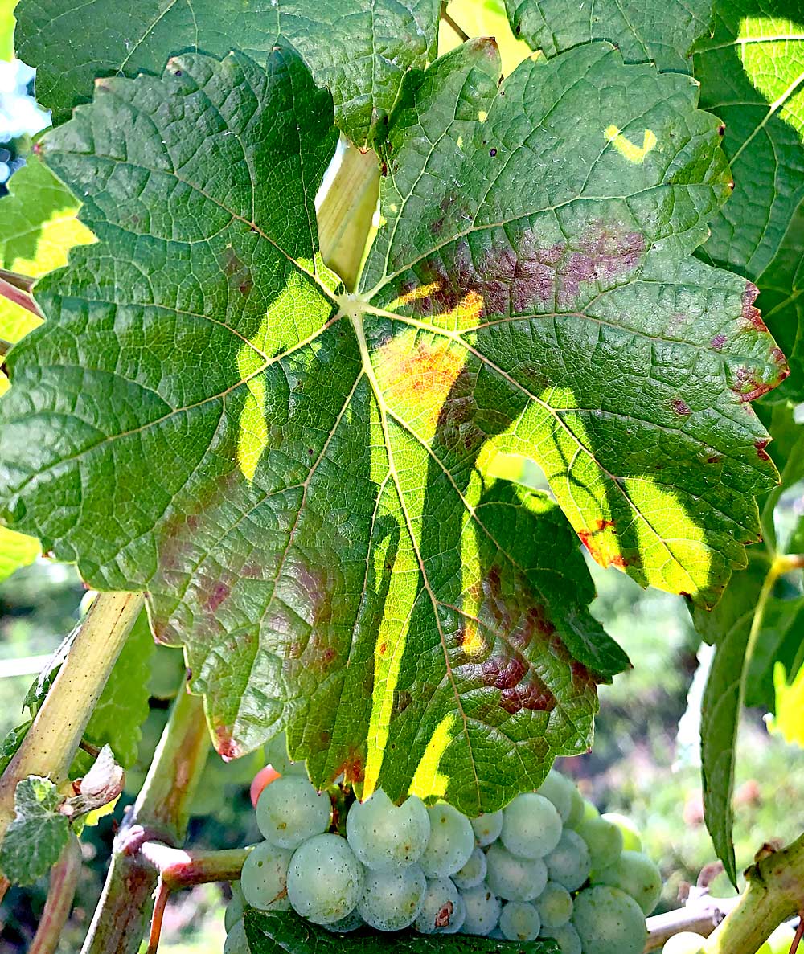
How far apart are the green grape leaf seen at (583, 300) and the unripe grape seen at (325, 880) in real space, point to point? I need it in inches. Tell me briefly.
~4.3in
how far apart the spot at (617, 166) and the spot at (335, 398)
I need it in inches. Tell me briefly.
The distance is about 2.3in.
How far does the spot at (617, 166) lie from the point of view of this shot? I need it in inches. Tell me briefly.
Roughly 9.3in from the viewpoint.
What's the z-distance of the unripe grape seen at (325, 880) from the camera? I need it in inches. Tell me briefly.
The camera is 10.3in from the unripe grape seen at (325, 880).
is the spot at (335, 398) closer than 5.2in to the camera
No.
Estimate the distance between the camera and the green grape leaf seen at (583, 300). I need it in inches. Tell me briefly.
It's about 9.6in away.
